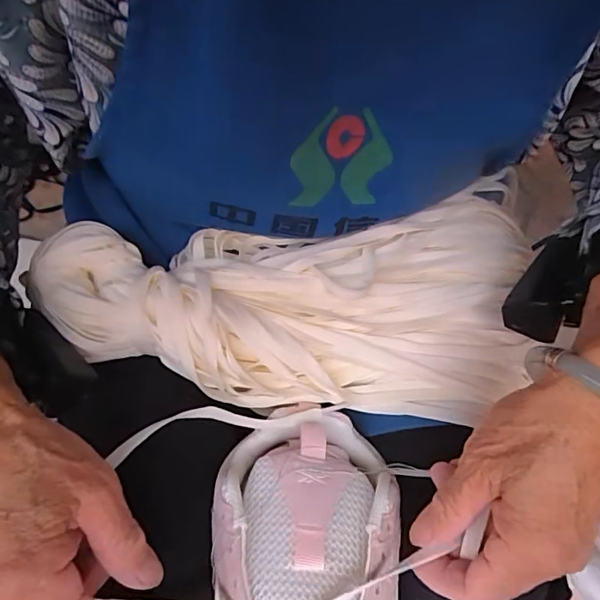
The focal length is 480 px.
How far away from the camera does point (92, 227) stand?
12.93 inches

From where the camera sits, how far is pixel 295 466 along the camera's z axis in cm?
28.0

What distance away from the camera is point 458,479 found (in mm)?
233

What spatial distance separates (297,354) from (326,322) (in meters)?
0.028

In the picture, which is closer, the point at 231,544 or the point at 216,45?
the point at 216,45

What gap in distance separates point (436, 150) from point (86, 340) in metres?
0.250

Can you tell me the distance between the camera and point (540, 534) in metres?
0.200

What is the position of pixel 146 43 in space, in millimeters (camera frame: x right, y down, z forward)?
(-73, -122, 231)

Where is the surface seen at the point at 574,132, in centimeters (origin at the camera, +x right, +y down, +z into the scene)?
(18.8, -11.4, 33.0)

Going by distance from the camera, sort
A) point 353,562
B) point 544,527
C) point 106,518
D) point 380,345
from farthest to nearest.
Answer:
point 380,345 → point 353,562 → point 106,518 → point 544,527

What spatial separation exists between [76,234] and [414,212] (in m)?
0.232

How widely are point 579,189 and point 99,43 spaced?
33.0 centimetres

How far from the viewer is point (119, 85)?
0.829 ft

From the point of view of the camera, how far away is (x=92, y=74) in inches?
9.86

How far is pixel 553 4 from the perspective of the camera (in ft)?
0.712

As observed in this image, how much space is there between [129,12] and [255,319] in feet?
0.577

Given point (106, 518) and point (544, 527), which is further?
point (106, 518)

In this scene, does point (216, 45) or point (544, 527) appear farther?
point (216, 45)

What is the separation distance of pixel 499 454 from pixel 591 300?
0.101 metres

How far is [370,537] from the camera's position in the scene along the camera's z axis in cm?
25.3

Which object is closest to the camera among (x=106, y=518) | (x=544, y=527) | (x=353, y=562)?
(x=544, y=527)

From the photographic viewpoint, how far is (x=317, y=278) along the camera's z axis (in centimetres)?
31.7

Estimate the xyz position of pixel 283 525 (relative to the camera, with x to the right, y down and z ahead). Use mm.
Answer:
(-9, 122, 260)
